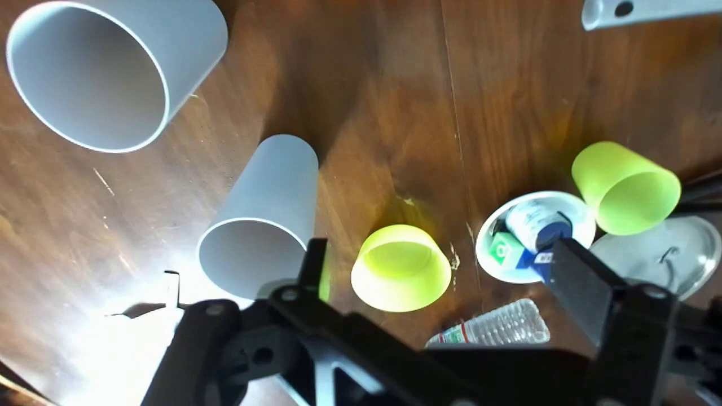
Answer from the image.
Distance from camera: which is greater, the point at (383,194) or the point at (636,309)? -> the point at (383,194)
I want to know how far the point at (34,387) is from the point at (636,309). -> 88.9 centimetres
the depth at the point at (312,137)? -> 44.3 centimetres
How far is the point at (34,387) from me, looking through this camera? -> 68.5 centimetres
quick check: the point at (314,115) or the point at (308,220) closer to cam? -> the point at (308,220)
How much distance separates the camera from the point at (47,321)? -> 59.2 centimetres
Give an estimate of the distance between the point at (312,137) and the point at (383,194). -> 10.6 centimetres
